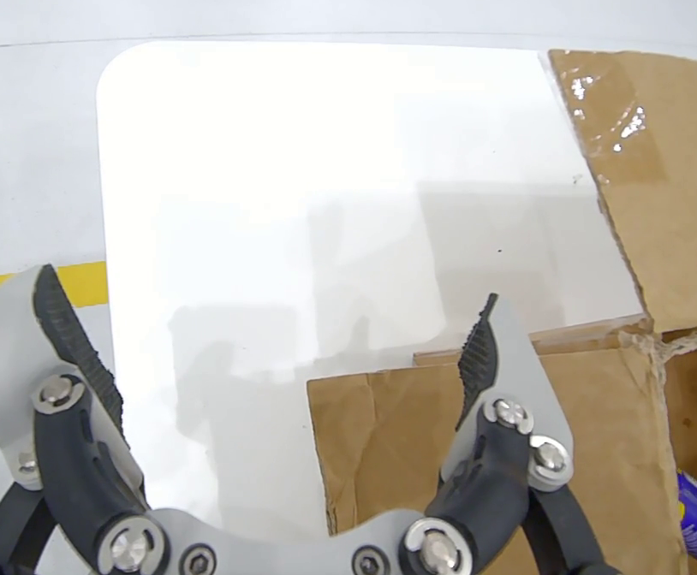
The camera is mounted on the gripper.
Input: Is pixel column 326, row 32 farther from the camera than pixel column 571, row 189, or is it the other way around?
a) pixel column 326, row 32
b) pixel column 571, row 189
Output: a
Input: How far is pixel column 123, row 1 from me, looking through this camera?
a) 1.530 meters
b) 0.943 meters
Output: b
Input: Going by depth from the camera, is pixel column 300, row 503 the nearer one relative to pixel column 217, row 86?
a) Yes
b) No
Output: a
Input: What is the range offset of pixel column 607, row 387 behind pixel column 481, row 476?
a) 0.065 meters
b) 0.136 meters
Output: a
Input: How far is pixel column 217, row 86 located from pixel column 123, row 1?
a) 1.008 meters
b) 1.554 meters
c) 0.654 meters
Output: a
